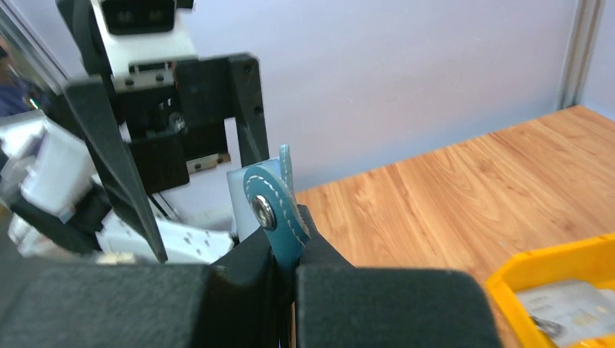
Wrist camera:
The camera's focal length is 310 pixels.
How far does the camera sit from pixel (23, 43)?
21.1 inches
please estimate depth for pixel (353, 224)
25.3 inches
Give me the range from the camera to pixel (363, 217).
25.5 inches
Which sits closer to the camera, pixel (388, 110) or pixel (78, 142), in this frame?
pixel (78, 142)
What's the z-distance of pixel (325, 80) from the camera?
25.9 inches
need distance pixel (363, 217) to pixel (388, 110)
9.9 inches
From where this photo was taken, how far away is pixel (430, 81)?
26.9 inches
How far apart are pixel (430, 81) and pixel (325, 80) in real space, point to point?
9.2 inches
